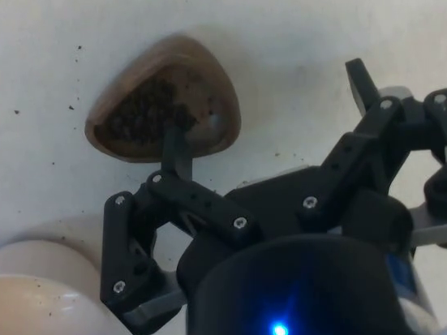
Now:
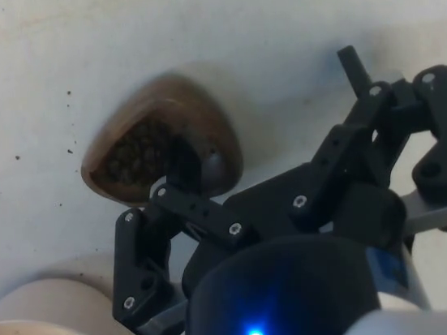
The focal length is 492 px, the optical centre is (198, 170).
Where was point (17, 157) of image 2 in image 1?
[16, 112]
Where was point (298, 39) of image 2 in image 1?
[302, 9]
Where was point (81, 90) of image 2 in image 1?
[92, 45]
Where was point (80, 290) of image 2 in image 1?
[65, 251]
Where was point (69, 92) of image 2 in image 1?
[79, 47]
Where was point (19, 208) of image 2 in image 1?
[10, 165]
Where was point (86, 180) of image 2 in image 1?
[88, 135]
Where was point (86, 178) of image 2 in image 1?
[89, 133]
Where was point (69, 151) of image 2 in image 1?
[70, 107]
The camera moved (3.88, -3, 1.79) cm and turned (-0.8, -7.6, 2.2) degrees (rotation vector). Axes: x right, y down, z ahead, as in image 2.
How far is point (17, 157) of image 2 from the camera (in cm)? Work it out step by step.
In image 1: (16, 112)
Lens distortion: small
Without the rotation = (16, 112) rotated by (0.8, 7.6, -2.2) degrees = (85, 113)
Disparity in x = 85 - 17 = 68 px
Pixels from centre = 85 - 198 = -113 px
Depth = (focal length * move right - pixels from centre * move ahead) / disparity = (492 * 3.88 - (-113) * 1.79) / 68 = (1908.96 - (-202.27)) / 68 = 2111.23 / 68 = 31.0 cm
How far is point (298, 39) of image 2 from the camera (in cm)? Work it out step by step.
In image 1: (302, 9)
Lens distortion: small
Without the rotation = (302, 9) rotated by (0.8, 7.6, -2.2) degrees = (366, -10)
Disparity in x = 366 - 298 = 68 px
Pixels from centre = 366 - 198 = 168 px
Depth = (focal length * move right - pixels from centre * move ahead) / disparity = (492 * 3.88 - 168 * 1.79) / 68 = (1908.96 - 300.72) / 68 = 1608.24 / 68 = 23.7 cm
